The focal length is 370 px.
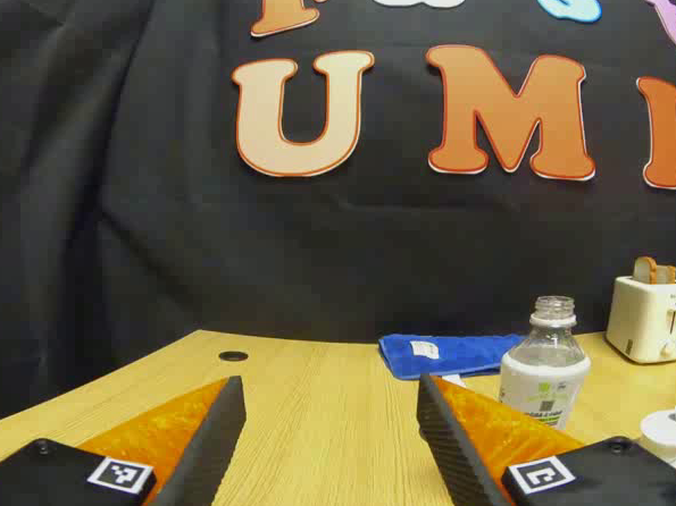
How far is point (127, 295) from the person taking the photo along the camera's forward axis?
806 mm

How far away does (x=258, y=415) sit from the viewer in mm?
438

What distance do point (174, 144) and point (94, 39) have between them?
1.349ft

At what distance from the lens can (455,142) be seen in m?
0.687

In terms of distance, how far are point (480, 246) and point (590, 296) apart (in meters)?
0.327

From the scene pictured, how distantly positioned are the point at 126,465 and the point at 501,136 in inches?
31.27

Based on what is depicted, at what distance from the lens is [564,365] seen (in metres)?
0.191

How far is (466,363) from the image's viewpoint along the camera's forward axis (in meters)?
0.602

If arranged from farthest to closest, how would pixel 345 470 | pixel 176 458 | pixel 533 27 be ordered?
1. pixel 533 27
2. pixel 345 470
3. pixel 176 458

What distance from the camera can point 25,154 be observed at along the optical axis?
506 mm

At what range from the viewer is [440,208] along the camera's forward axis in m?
0.722

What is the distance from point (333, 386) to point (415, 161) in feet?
1.681

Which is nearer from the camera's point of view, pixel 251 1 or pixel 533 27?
pixel 533 27

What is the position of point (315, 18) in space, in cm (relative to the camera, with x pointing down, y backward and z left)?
(-65.0, -71.8, 5.3)

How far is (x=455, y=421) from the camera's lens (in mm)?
114

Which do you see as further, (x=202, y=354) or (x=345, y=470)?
(x=202, y=354)

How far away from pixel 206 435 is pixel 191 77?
935 mm

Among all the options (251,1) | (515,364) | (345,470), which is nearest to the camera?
(515,364)

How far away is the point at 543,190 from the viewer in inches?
26.77

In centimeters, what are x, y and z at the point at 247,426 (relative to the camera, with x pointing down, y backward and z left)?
(25.2, -40.5, 11.3)

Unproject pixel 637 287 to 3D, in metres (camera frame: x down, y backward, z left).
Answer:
(0.092, -0.538, -0.593)

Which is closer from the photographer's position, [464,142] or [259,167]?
[464,142]

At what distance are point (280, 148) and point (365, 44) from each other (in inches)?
13.29
